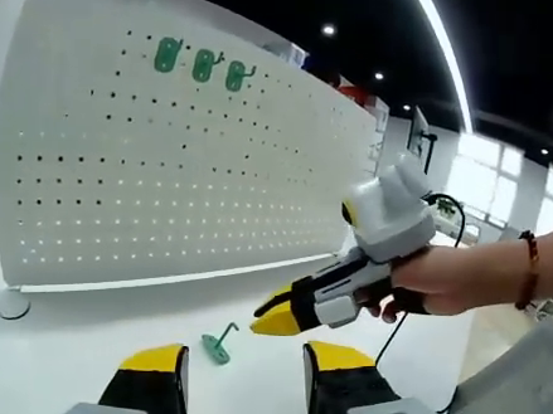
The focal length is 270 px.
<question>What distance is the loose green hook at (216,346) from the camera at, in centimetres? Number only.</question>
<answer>26.4</answer>
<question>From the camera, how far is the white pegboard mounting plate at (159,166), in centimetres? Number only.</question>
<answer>30.8</answer>
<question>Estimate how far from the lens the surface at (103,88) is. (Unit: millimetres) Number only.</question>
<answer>228</answer>
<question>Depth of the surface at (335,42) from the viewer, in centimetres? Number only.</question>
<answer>336.2</answer>
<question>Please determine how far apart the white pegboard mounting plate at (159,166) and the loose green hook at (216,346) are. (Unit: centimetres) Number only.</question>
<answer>22.9</answer>
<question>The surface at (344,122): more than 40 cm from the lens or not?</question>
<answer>Yes.</answer>
